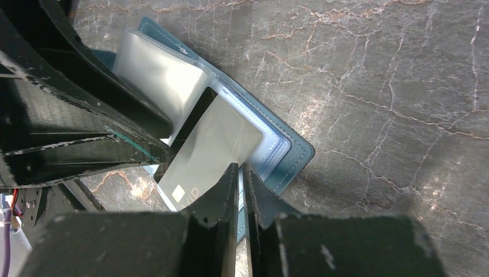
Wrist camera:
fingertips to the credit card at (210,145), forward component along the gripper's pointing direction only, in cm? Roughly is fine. 2
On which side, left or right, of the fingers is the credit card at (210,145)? left
